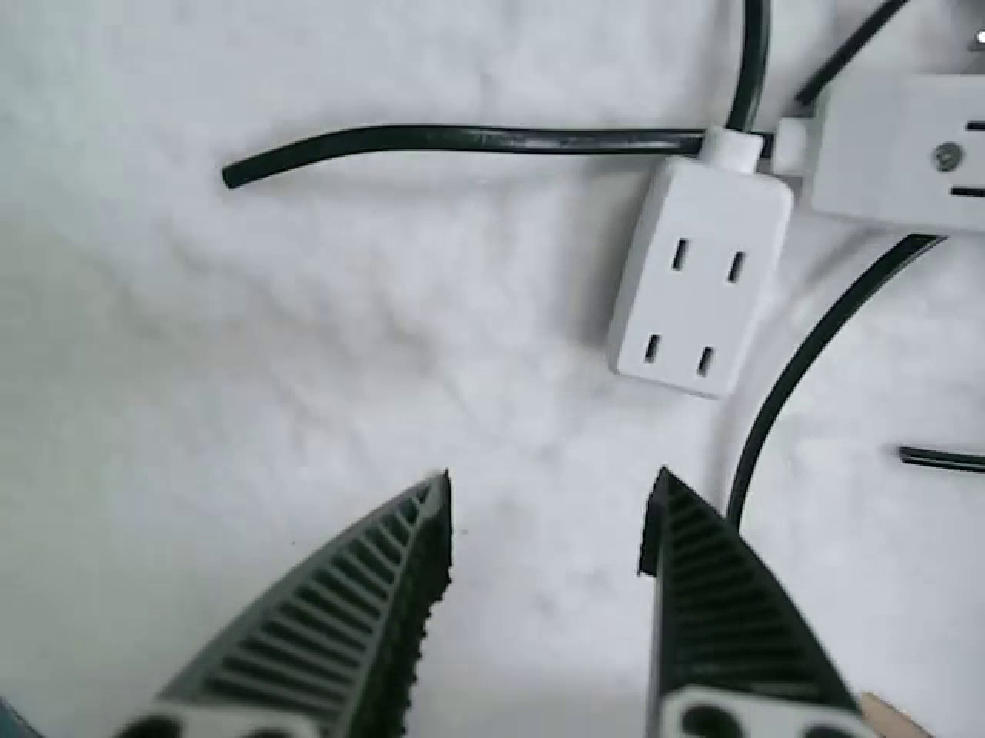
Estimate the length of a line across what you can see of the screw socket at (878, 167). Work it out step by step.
True span ≈ 3.0 cm
Opposite edges: (878, 74), (878, 222)
Span in the image = 222 - 74 = 148 px
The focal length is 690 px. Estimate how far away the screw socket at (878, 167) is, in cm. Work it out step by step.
Depth = focal length × true span / span in the image = 690 × 3.0 / 148 = 14.0 cm
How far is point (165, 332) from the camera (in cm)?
18.2
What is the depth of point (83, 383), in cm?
18.8
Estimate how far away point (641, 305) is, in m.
0.159
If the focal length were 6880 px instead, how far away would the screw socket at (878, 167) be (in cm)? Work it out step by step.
Depth = focal length × true span / span in the image = 6880 × 3.0 / 148 = 139.5 cm
